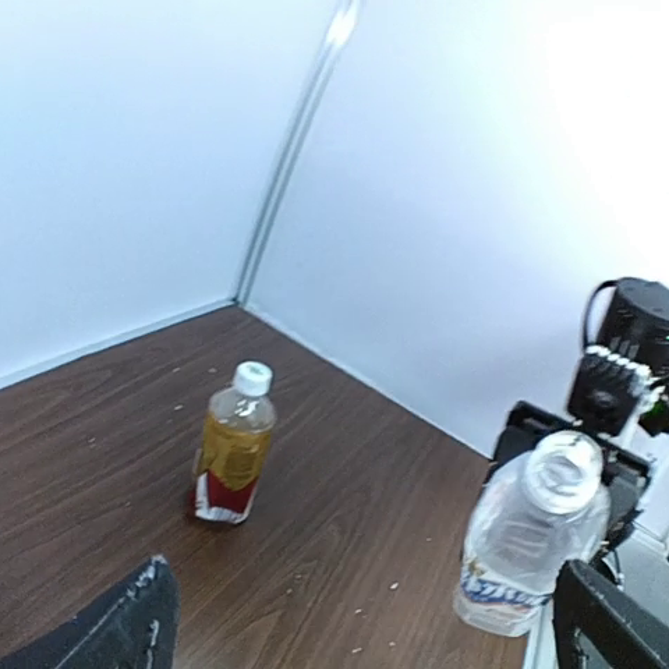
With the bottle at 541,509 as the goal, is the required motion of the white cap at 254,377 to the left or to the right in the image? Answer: right
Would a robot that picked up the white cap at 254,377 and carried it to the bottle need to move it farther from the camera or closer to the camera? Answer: closer
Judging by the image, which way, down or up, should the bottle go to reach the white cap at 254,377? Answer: up
